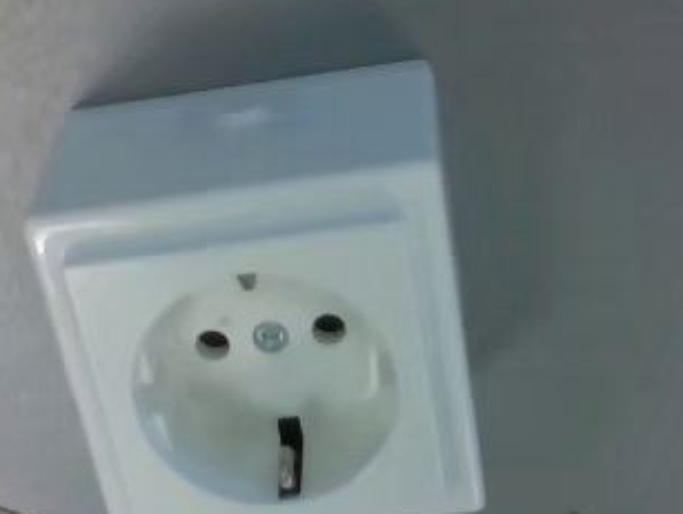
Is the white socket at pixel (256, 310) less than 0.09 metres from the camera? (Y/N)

N

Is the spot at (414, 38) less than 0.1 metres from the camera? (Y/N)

N

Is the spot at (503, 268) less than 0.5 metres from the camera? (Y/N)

Y

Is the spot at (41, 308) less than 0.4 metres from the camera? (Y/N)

Y

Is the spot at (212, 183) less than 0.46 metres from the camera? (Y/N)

Y

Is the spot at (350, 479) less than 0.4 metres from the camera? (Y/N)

Y

